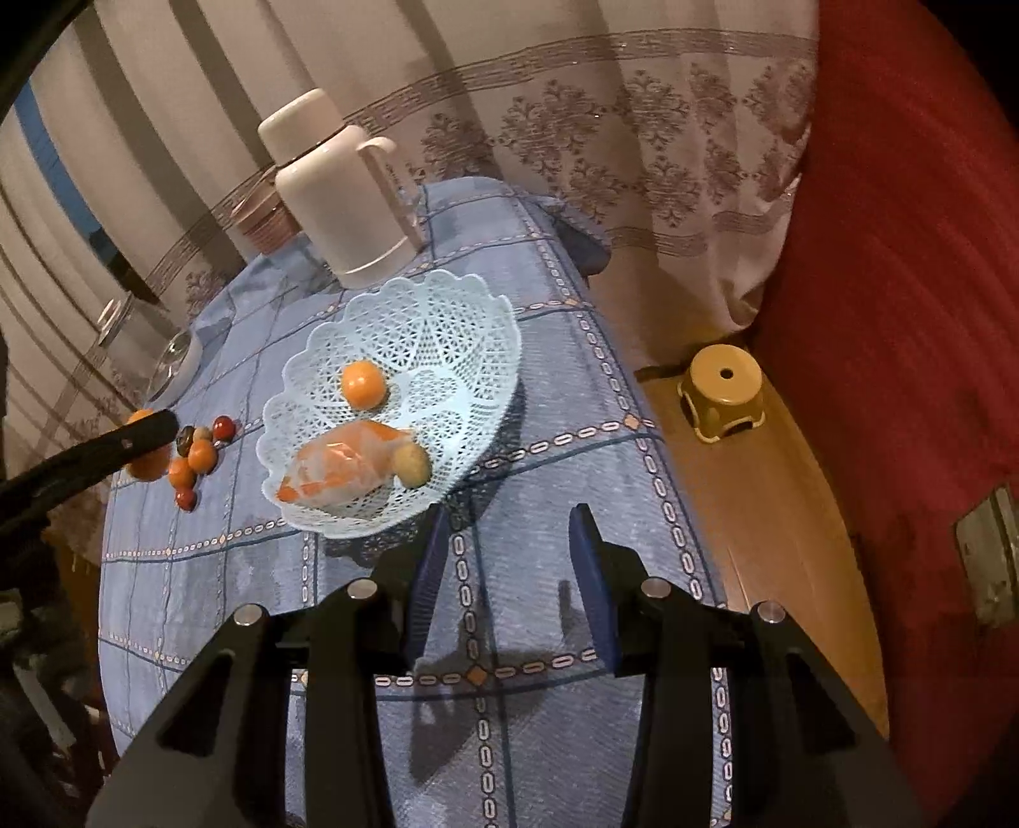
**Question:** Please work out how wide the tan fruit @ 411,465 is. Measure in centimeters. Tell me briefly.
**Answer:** The tan fruit @ 411,465 is approximately 2.8 cm in width.

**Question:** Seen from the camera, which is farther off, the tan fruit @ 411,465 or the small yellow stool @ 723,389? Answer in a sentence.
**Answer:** As for the tan fruit @ 411,465 and the small yellow stool @ 723,389, the farther away is the small yellow stool.

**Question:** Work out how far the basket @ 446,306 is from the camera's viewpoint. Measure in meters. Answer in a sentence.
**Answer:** The basket @ 446,306 has a depth from the camera of 0.307 m.

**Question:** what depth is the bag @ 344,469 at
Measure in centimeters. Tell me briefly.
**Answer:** The bag @ 344,469 appears at a camera distance of 22.6 cm.

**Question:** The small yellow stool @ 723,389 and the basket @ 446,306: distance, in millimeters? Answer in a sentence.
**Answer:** The 3D distance between the small yellow stool @ 723,389 and the basket @ 446,306 comes to 794 mm.

